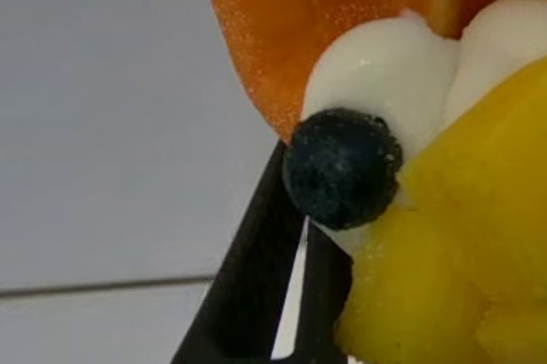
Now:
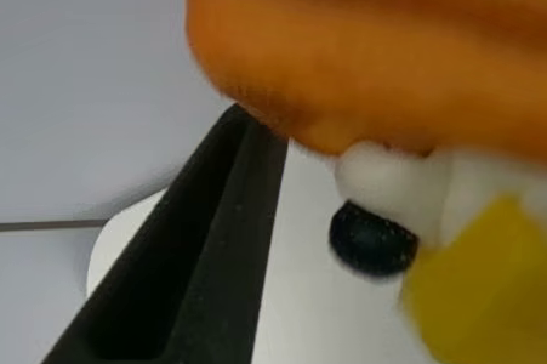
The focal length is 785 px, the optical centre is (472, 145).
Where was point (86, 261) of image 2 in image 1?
hidden
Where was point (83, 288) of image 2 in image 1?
hidden
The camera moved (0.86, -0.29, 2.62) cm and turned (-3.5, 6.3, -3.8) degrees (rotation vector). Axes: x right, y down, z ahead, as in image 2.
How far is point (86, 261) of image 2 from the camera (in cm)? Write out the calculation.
Match in image 1: hidden, so can't triangulate
Depth ≈ 29.6 cm
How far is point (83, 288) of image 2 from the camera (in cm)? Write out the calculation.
Match in image 1: hidden, so can't triangulate
Depth ≈ 29.2 cm
